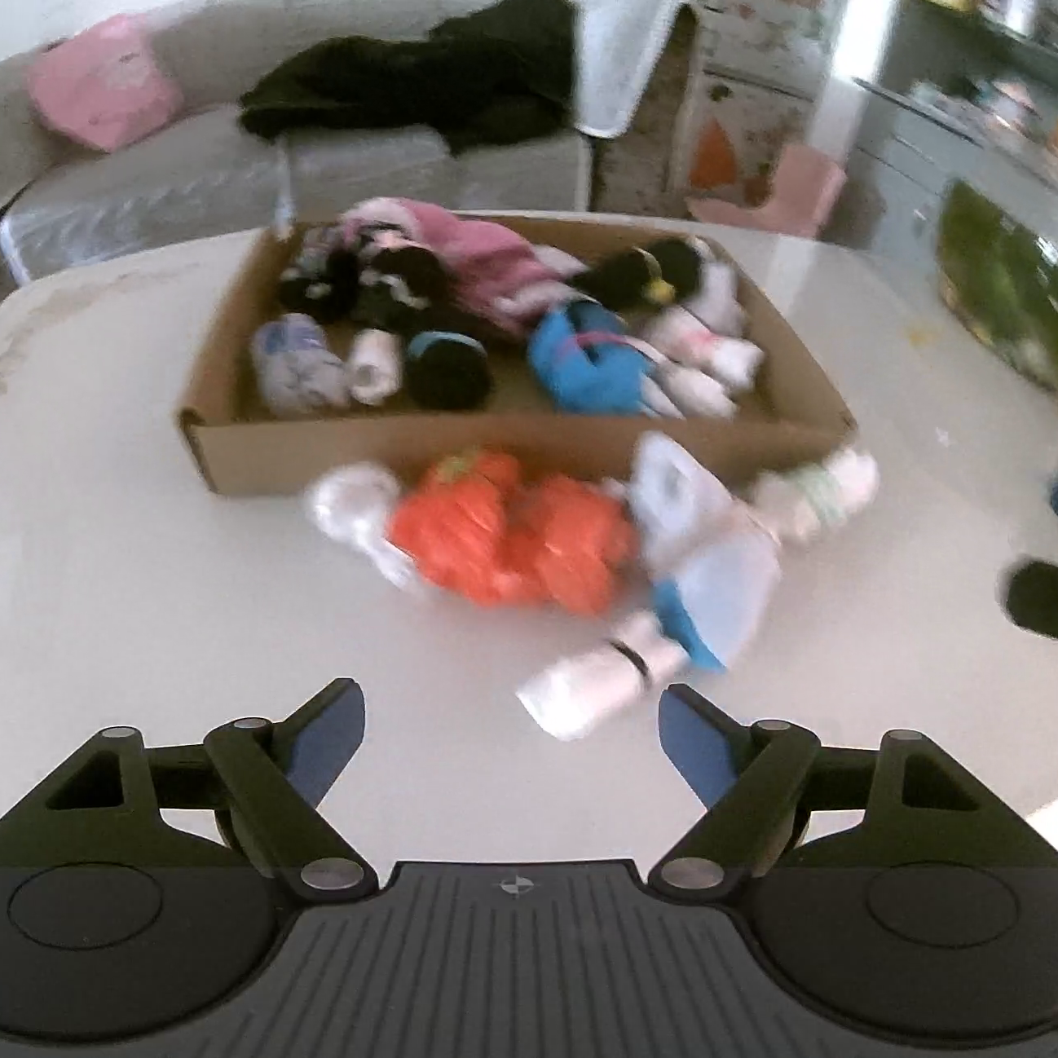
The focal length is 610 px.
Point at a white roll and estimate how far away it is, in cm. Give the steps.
Pixel: (592, 685)
Opposite edges: (587, 652), (622, 709)
Size in the image = √((622 − 587)² + (709 − 652)²) = 67 px
True size ≈ 2.4 cm
Depth = focal length × true size ÷ size in the image = 610 × 2.4 ÷ 67 = 21.9 cm
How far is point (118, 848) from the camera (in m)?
0.056
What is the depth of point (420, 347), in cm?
29.9
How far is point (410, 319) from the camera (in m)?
0.309
